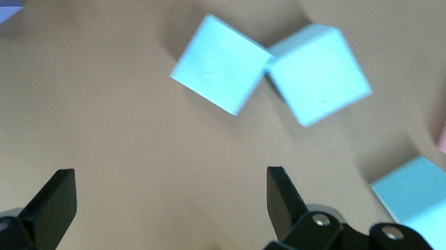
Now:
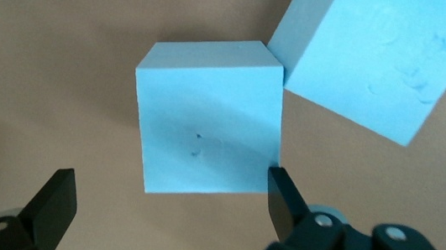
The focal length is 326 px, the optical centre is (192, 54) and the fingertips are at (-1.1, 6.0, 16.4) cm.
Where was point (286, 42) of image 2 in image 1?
[278, 49]
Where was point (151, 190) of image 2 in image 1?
[172, 77]
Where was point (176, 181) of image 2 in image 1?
[188, 80]
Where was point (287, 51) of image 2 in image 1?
[276, 52]
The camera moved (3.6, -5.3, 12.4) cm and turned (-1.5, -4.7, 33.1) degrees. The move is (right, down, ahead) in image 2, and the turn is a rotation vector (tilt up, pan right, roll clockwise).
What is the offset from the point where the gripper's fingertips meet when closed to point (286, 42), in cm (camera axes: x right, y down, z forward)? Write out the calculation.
Match in image 1: (278, 49)
Lens distortion: small
Without the rotation = (278, 49) rotated by (1.5, 4.7, -33.1) degrees = (286, -14)
Shift in y = -14 - 42 = -56 px
Pixels from centre = -14 - 54 = -68 px
Depth = (focal length × move down - pixels from centre × move ahead) / shift = (326 × (-5.3) - (-68) × 12.4) / (-56) = (-1727.8 - (-843.2)) / (-56) = -884.6 / (-56) = 15.8 cm
Right of the camera = (x - centre x) × depth / focal length = (286 - 192) × 15.8 / 326 = 4.6 cm
Down from the camera = (y - centre y) × depth / focal length = (42 - 54) × 15.8 / 326 = -0.6 cm
Offset = (right, down, depth) - fingertips = (4.6, -0.6, 15.8) - (-1.1, 6.0, 16.4) = (5.7, -6.6, -0.6) cm
Between the fingers? no
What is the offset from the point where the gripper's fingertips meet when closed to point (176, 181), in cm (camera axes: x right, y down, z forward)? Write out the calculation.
Match in image 1: (188, 80)
Lens distortion: small
Without the rotation = (188, 80) rotated by (1.5, 4.7, -33.1) degrees = (226, 62)
Shift in y = 62 - 181 = -119 px
Pixels from centre = 62 - 54 = 8 px
Depth = (focal length × move down - pixels from centre × move ahead) / shift = (326 × (-5.3) - 8 × 12.4) / (-119) = (-1727.8 - 99.2) / (-119) = -1827 / (-119) = 15.4 cm
Right of the camera = (x - centre x) × depth / focal length = (176 - 192) × 15.4 / 326 = -0.8 cm
Down from the camera = (y - centre y) × depth / focal length = (181 - 54) × 15.4 / 326 = 6.0 cm
Offset = (right, down, depth) - fingertips = (-0.8, 6.0, 15.4) - (-1.1, 6.0, 16.4) = (0.3, 0.0, -1.0) cm
Between the fingers? yes
